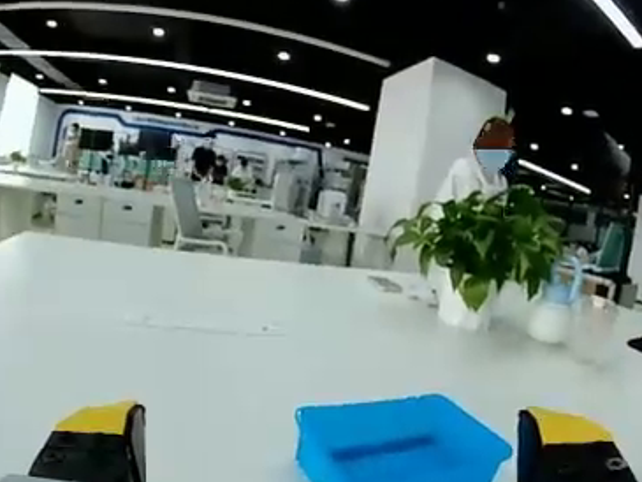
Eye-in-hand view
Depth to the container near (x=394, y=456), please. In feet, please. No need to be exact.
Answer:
1 foot
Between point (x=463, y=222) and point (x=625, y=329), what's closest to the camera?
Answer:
point (x=463, y=222)
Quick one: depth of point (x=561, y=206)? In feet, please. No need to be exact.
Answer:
14 feet
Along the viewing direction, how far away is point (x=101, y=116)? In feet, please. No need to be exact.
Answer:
16 feet
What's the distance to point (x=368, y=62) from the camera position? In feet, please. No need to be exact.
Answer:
13 feet
